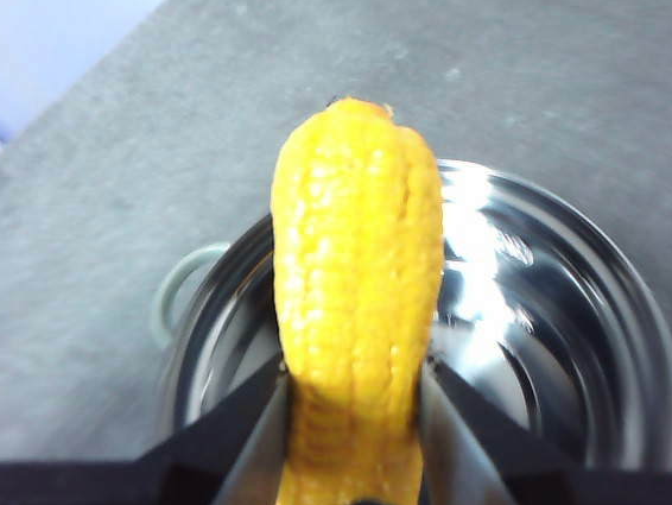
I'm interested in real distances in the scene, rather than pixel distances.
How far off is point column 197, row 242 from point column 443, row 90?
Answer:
263 mm or so.
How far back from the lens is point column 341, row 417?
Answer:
It's about 114 mm away.
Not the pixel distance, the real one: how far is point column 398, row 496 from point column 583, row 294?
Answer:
182 mm
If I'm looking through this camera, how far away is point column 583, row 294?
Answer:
The depth is 260 mm.
